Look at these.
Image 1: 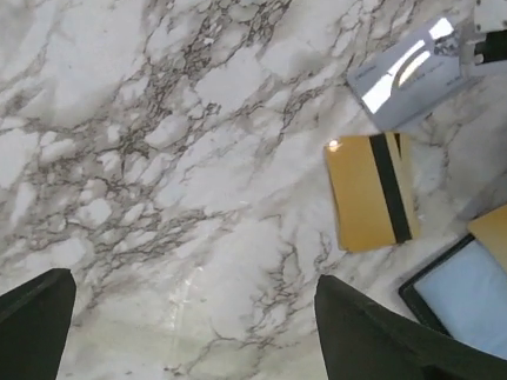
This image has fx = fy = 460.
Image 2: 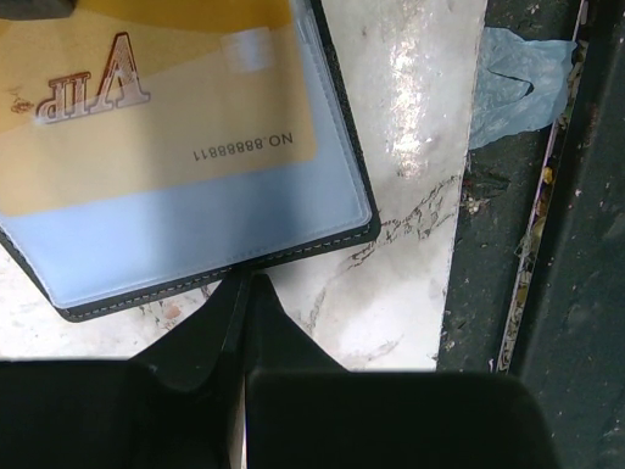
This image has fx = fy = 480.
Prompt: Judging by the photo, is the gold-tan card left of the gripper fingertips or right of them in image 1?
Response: right

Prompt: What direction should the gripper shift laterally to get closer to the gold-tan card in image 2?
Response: left

